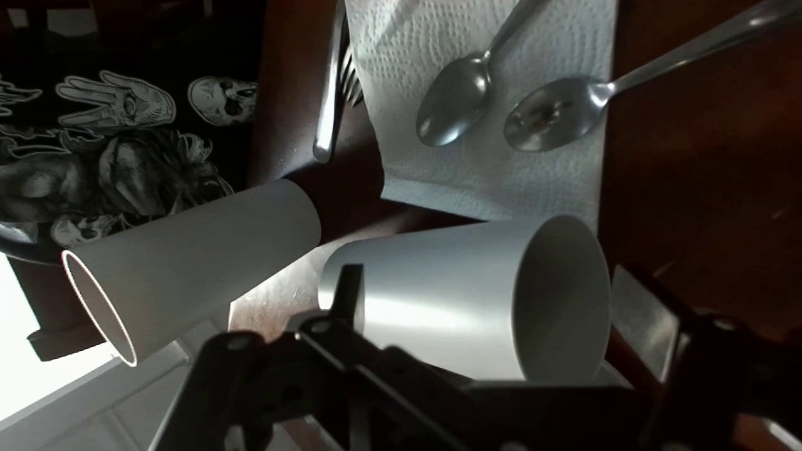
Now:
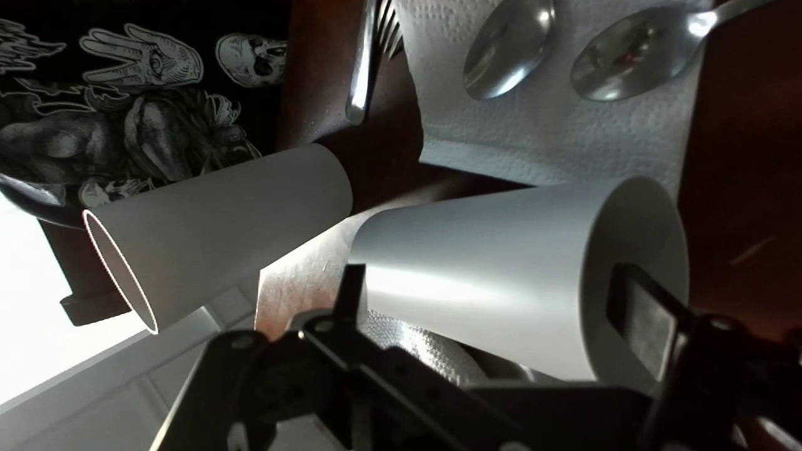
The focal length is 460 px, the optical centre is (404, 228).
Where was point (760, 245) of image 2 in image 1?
[663, 269]
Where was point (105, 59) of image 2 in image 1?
[80, 103]
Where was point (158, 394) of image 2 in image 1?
[124, 428]
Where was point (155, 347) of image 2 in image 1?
[119, 381]
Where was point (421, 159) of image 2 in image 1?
[383, 195]
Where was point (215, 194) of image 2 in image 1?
[191, 231]
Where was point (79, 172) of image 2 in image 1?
[52, 210]
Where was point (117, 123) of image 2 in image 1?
[91, 163]
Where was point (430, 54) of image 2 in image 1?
[387, 106]
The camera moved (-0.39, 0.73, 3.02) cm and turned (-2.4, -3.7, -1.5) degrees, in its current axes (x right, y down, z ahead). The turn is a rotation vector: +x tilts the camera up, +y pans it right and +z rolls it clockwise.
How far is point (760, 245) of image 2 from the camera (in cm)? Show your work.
In image 1: (663, 269)
Lens distortion: small
Without the rotation = (663, 269) rotated by (2.4, 3.7, 1.5) degrees = (702, 258)
Parallax in x = 702 - 760 = -58 px
Pixels from centre = 702 - 404 = 298 px
Depth = (focal length * move right - pixels from centre * move ahead) / parallax = (460 * (-0.39) - 298 * 3.02) / (-58) = (-179.4 - 899.96) / (-58) = -1079.36 / (-58) = 18.6 cm
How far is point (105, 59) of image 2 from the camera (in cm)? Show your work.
In image 1: (80, 103)
Lens distortion: small
Without the rotation = (80, 103) rotated by (2.4, 3.7, 1.5) degrees = (122, 80)
Parallax in y = 80 - 59 = 21 px
Pixels from centre = 80 - 228 = -148 px
Depth = (focal length * move down - pixels from centre * move ahead) / parallax = (460 * 0.73 - (-148) * 3.02) / 21 = (335.8 - (-446.96)) / 21 = 782.76 / 21 = 37.3 cm
